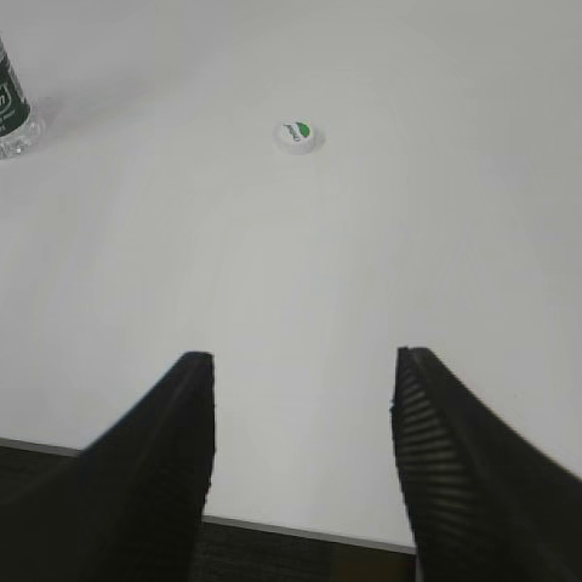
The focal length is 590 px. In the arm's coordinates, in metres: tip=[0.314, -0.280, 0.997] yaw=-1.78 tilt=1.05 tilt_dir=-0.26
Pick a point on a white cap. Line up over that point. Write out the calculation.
White cap: at (295, 136)
Where the gripper would land: (264, 578)
Gap right in the picture: about 0.017 m
Gap up in the picture: about 0.327 m
Picture right, in the arm's axes = (cos(yaw), sin(yaw)) = (cos(-1.78), sin(-1.78)) = (-0.208, -0.978)
Picture up, in the arm's axes = (-sin(yaw), cos(yaw)) = (0.978, -0.208)
Move = gap right * picture right + gap up * picture up = 0.017 * (-0.208, -0.978) + 0.327 * (0.978, -0.208) = (0.316, -0.085) m
New position = tip + move = (0.314, -0.280) + (0.316, -0.085) = (0.630, -0.365) m
Length of the move = sqrt(0.316^2 + (-0.085)^2) = 0.327 m
Lined up to begin with (within 0.02 m)? 0.327 >= 0.02, so no
